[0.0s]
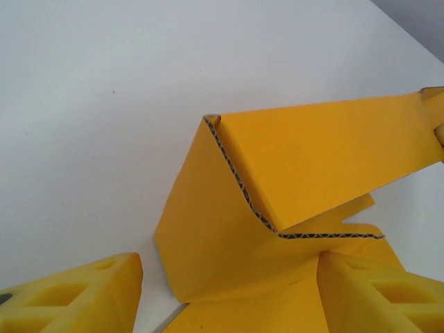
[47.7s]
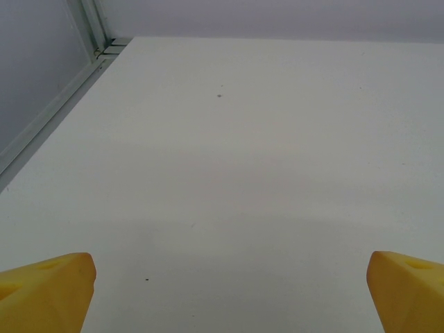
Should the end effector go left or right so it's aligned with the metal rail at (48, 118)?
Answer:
Left.
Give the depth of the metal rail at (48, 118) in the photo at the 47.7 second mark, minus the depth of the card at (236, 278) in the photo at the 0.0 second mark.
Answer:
7.6 in.
